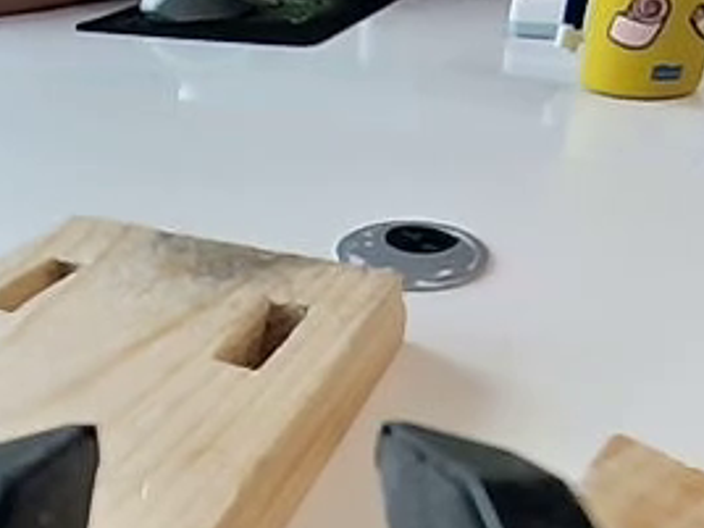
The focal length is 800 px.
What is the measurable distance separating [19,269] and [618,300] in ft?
0.682

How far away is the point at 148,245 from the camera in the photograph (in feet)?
0.913

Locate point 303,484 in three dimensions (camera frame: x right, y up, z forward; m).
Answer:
(-0.011, -0.055, 0.197)

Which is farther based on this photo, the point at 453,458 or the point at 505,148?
the point at 505,148

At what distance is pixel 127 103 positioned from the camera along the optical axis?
529 mm

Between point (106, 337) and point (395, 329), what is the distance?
0.091m

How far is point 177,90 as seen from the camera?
0.561m

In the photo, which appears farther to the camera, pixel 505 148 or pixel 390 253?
pixel 505 148

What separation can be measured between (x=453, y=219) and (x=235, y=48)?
36.6cm

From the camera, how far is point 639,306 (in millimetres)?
299

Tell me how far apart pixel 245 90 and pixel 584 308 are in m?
0.331

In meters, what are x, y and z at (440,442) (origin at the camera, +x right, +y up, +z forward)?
(0.010, -0.020, 0.092)

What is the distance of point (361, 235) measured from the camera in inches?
13.44

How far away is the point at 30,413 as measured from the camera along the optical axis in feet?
0.618

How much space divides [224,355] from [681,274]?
0.185 meters

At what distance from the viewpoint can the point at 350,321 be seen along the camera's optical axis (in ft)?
0.769

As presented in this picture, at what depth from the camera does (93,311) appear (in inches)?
9.29

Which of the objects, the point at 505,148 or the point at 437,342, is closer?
the point at 437,342

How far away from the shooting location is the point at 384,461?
101mm

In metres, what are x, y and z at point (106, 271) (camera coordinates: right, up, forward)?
(-0.081, -0.001, 0.259)

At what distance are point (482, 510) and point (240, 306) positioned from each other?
173 millimetres

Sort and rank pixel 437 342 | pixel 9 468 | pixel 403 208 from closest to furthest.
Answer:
pixel 9 468
pixel 437 342
pixel 403 208

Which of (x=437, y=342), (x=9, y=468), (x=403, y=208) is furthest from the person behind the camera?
(x=403, y=208)
